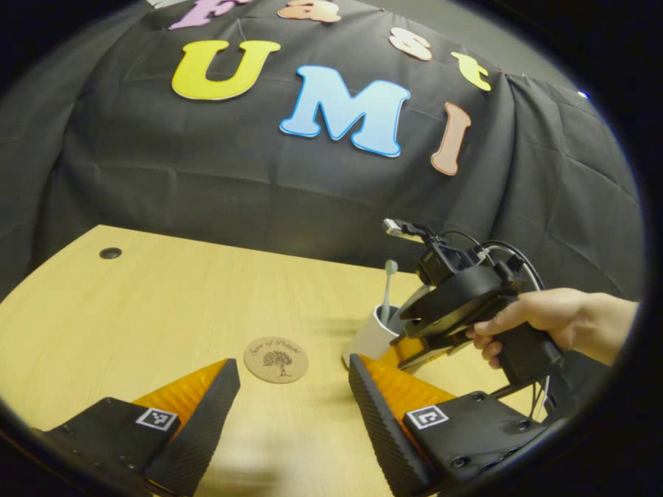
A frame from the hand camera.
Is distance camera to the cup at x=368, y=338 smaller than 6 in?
No
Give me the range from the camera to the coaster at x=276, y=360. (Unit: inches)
12.0
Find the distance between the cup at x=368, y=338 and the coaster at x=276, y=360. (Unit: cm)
14.0
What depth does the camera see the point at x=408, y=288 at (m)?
0.745
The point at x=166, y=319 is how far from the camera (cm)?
29.5
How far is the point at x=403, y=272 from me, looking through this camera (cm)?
92.6
